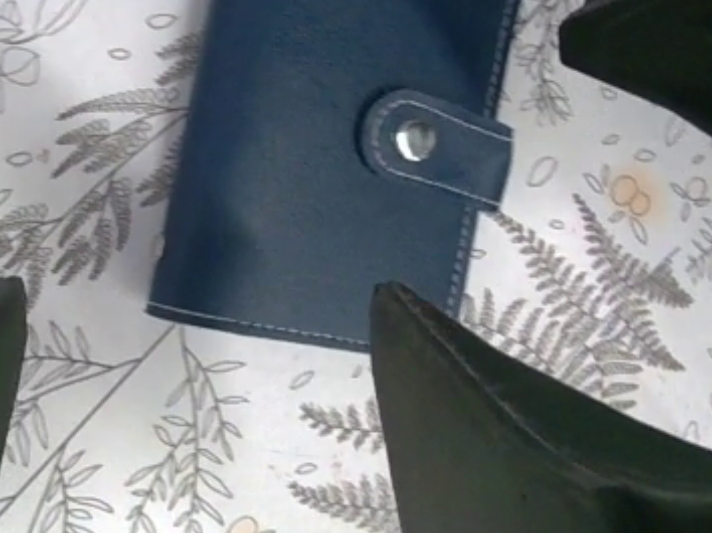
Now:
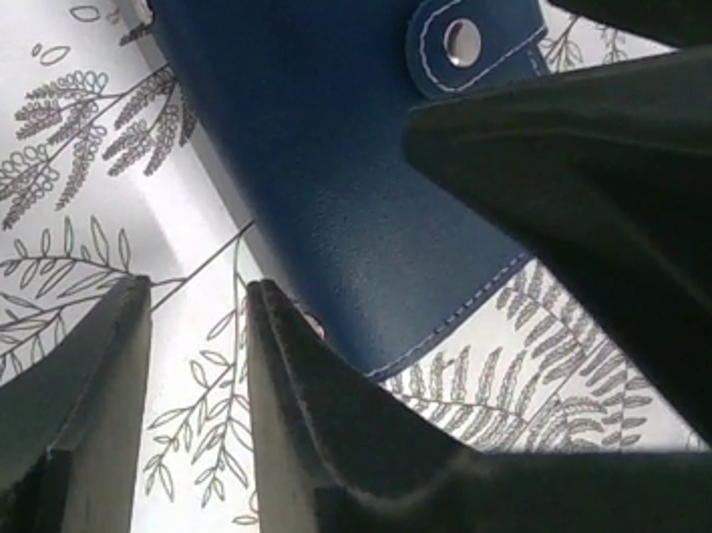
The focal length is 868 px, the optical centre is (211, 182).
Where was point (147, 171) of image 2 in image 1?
[92, 277]
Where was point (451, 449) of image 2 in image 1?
on the gripper
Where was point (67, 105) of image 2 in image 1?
[16, 236]
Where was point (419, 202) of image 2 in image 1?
[327, 271]
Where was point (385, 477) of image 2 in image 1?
on the gripper
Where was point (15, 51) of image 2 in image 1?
out of view
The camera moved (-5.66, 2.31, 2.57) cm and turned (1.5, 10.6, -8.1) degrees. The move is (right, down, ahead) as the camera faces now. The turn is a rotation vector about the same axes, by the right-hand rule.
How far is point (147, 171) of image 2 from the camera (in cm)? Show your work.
Match in image 1: (92, 277)
Lens distortion: small
With the camera's turn undone = (92, 277) rotated by (-1.5, -10.6, 8.1) degrees = (-93, 275)
Shift in x = -93 - 147 = -240 px
Pixels from centre = -93 - 211 = -304 px
Depth = (focal length * move right - pixels from centre * move ahead) / shift = (868 * (-5.66) - (-304) * 2.57) / (-240) = (-4912.88 - (-781.28)) / (-240) = -4131.6 / (-240) = 17.2 cm
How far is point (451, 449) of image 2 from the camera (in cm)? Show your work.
Match in image 1: it moves with the camera, so can't triangulate
Depth by eye: about 8.0 cm
